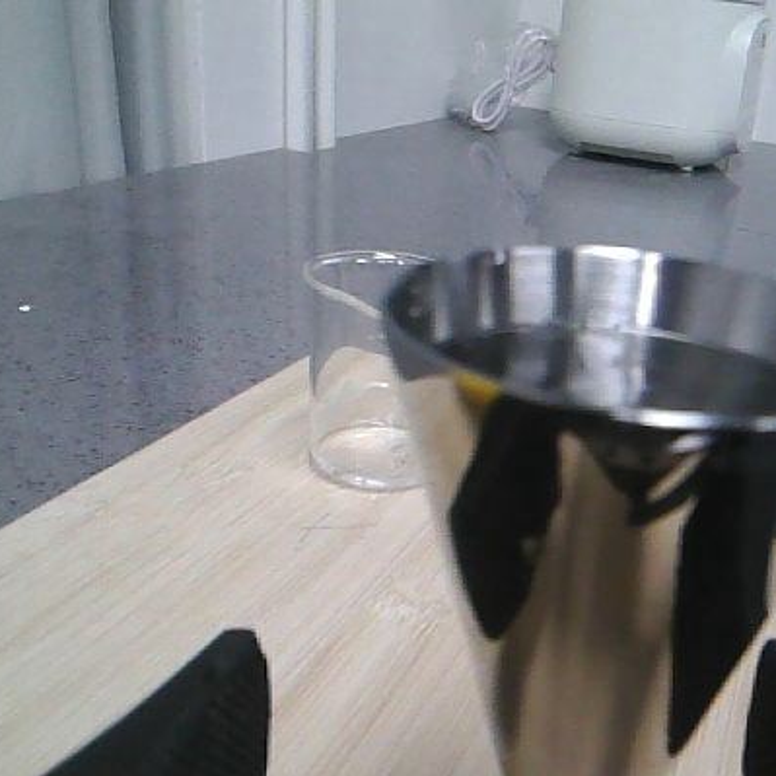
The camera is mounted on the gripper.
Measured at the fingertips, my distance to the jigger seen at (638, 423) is 59 millimeters.
